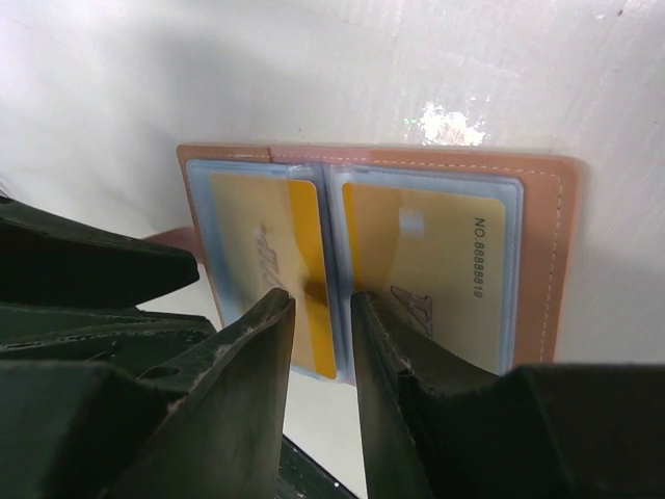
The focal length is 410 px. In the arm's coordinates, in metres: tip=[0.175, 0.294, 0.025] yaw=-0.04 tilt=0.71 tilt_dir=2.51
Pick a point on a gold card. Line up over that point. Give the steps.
Gold card: pixel (428, 248)
Where the gripper would land: (334, 288)
Error right in the image ≈ 0.034 m
Error up in the image ≈ 0.027 m
Image right, in the arm's axes = (cos(yaw), sin(yaw)) = (cos(-0.04), sin(-0.04)) = (0.999, -0.040)
Image up, in the arm's axes = (-sin(yaw), cos(yaw)) = (0.040, 0.999)
Move = error right × image right + error up × image up = 0.034 × (0.999, -0.040) + 0.027 × (0.040, 0.999) = (0.035, 0.026) m
New position = tip + move = (0.175, 0.294) + (0.035, 0.026) = (0.210, 0.320) m
Distance to move = √(0.035² + 0.026²) = 0.044 m
Lined up before moving (within 0.02 m)? 0.044 ≥ 0.02, so no
